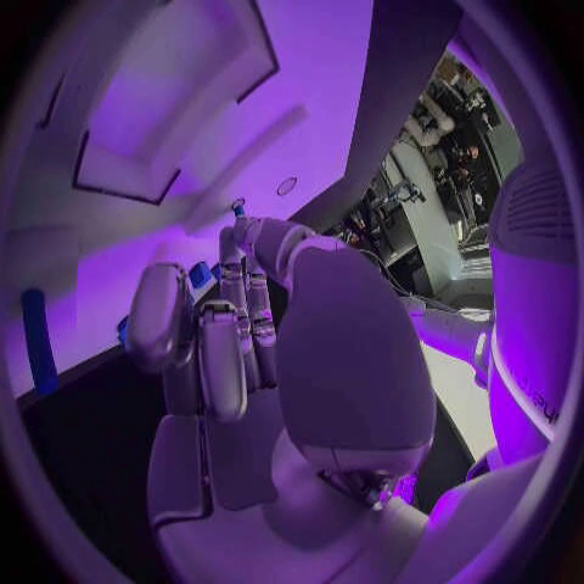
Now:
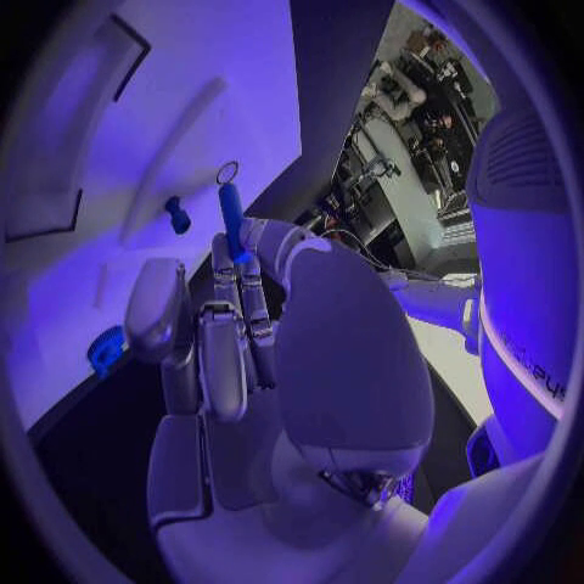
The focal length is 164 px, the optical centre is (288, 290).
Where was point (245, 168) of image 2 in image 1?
[300, 184]
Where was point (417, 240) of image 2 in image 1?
[436, 269]
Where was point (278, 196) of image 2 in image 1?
[314, 211]
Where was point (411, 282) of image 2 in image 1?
[429, 311]
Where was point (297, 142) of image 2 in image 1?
[342, 165]
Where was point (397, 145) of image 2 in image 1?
[423, 171]
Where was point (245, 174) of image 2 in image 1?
[298, 189]
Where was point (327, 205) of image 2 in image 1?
[353, 223]
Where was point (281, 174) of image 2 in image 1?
[323, 192]
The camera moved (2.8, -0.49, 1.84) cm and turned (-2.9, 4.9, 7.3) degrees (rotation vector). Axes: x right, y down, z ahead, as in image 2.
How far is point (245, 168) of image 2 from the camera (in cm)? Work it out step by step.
In image 1: (300, 184)
Lens distortion: too large to triangulate
Estimated depth ≈ 14.3 cm
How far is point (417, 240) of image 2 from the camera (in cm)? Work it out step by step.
In image 1: (436, 269)
Lens distortion: too large to triangulate
Estimated depth ≈ 236.4 cm
